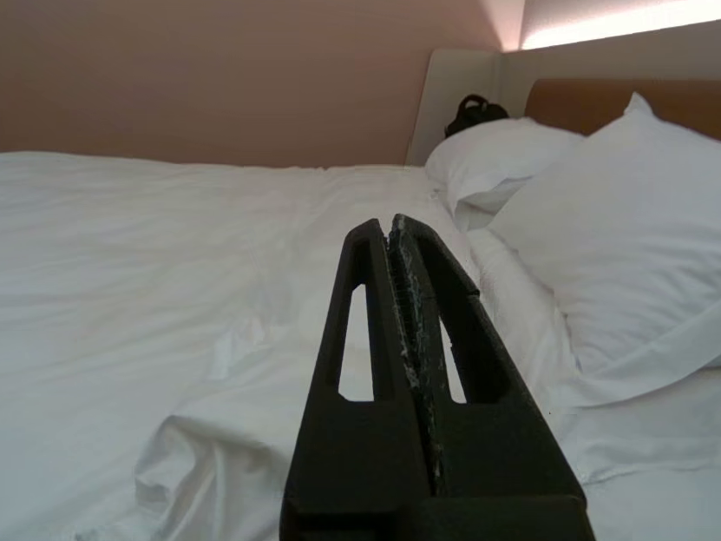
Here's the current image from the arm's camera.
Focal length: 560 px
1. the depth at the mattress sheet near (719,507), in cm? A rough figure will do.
Around 58 cm.
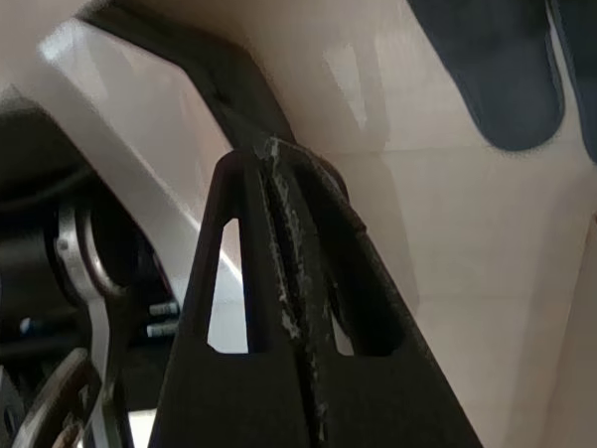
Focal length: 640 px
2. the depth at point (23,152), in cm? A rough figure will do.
Around 42 cm.
